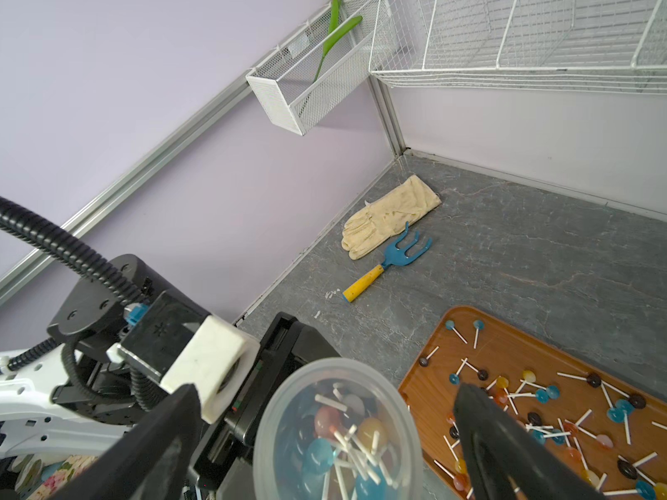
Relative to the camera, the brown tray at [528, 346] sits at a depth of 42.1 cm.
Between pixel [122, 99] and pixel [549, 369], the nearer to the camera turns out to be pixel [549, 369].
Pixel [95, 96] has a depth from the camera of 45.6 cm.
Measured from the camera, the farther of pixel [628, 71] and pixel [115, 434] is pixel [115, 434].
